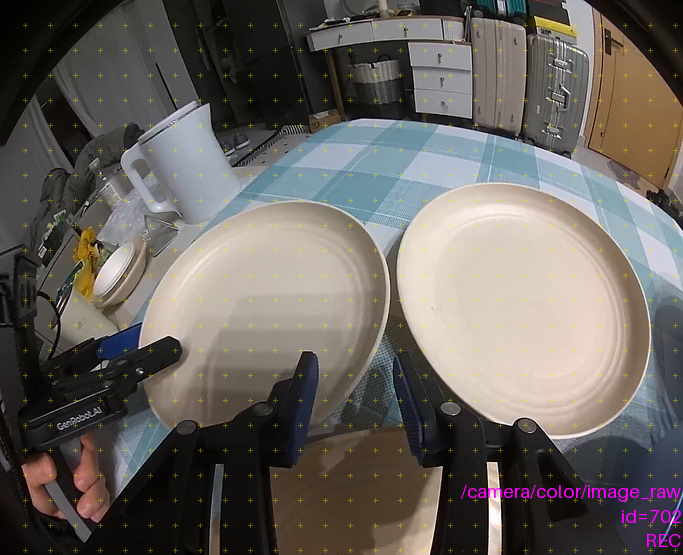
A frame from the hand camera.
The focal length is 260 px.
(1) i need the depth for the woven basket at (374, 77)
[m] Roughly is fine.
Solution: About 1.4 m.
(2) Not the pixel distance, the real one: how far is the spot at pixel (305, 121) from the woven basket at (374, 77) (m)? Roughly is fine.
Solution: About 0.8 m.
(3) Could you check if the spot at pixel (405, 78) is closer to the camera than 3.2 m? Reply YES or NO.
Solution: YES.
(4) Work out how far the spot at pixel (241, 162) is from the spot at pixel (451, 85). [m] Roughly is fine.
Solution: About 1.7 m.
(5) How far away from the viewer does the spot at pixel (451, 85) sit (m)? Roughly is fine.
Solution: About 1.2 m.
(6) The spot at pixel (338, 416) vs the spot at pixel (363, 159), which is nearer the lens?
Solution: The spot at pixel (338, 416).
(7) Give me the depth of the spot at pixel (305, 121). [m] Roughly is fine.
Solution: About 2.0 m.
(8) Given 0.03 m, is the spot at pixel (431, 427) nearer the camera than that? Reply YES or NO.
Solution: NO.
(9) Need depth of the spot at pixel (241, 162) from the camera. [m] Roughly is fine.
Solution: About 1.8 m.
